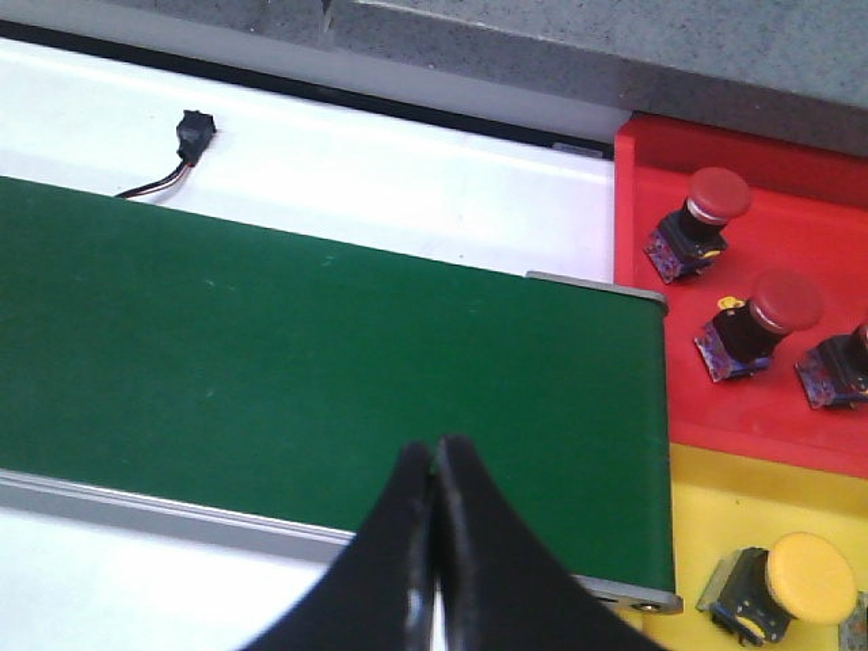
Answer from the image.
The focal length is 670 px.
Query: To slide the yellow button seen at 809,577 toward the centre of the photo, which side of it should you push on, right or left? Return JSON.
Result: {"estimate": "right"}
Query: Zoomed in at the top of this image and scrolling down, which of the red button seen at 719,190 or the yellow button seen at 809,577 comes into view first? Return JSON.
Result: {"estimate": "the red button"}
Query: Suppose the red button seen at 719,190 stays put and the gripper edges left from the camera's view. Does the gap between them shrink? Return JSON.
Result: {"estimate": "no"}
Query: Someone directly in front of the camera, looking back at it, wants to face the red button seen at 719,190. Should they turn right or left? Return JSON.
Result: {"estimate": "left"}
